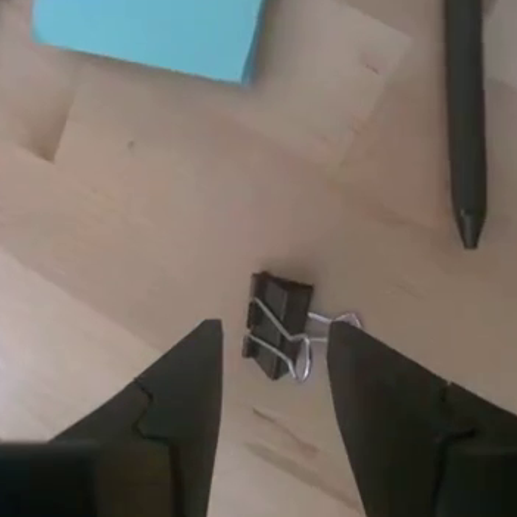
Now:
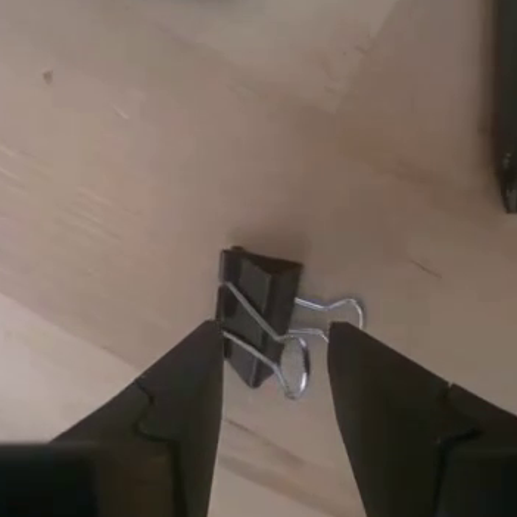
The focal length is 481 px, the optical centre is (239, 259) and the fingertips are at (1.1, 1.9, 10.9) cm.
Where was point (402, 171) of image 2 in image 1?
[387, 216]
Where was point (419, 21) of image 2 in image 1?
[395, 111]
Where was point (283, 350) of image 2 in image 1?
[298, 352]
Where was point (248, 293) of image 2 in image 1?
[271, 306]
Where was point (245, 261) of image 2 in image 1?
[270, 282]
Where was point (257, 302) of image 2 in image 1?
[277, 313]
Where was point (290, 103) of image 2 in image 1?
[304, 166]
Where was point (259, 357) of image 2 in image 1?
[280, 355]
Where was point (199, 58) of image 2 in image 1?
[239, 133]
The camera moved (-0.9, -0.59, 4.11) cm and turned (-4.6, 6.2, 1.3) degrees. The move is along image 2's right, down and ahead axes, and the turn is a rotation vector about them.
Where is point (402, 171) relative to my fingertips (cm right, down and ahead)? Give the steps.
Same point in image 1: (387, 216)
Lens distortion: small
With the camera's turn undone = (387, 216) rotated by (4.6, -6.2, -1.3) degrees = (331, 176)
Parallax in x = 331 - 402 = -71 px
Pixels from centre = 331 - 239 = 92 px
Depth = (focal length * move right - pixels from centre * move ahead) / parallax = (481 * (-0.9) - 92 * 4.11) / (-71) = (-432.9 - 378.12) / (-71) = -811.02 / (-71) = 11.4 cm
Right of the camera = (x - centre x) * depth / focal length = (402 - 239) * 11.4 / 481 = 3.9 cm
Down from the camera = (y - centre y) * depth / focal length = (171 - 259) * 11.4 / 481 = -2.1 cm
From the fingertips = (right, down, depth) - fingertips = (3.9, -2.1, 11.4) - (1.1, 1.9, 10.9) = (2.8, -4.0, 0.5) cm
Between the fingers? no
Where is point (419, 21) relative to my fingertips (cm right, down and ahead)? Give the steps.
Same point in image 1: (395, 111)
Lens distortion: small
With the camera's turn undone = (395, 111) rotated by (4.6, -6.2, -1.3) degrees = (339, 70)
Parallax in x = 339 - 419 = -80 px
Pixels from centre = 339 - 239 = 100 px
Depth = (focal length * move right - pixels from centre * move ahead) / parallax = (481 * (-0.9) - 100 * 4.11) / (-80) = (-432.9 - 411) / (-80) = -843.9 / (-80) = 10.5 cm
Right of the camera = (x - centre x) * depth / focal length = (419 - 239) * 10.5 / 481 = 3.9 cm
Down from the camera = (y - centre y) * depth / focal length = (21 - 259) * 10.5 / 481 = -5.2 cm
From the fingertips = (right, down, depth) - fingertips = (3.9, -5.2, 10.5) - (1.1, 1.9, 10.9) = (2.8, -7.1, -0.4) cm
Between the fingers? no
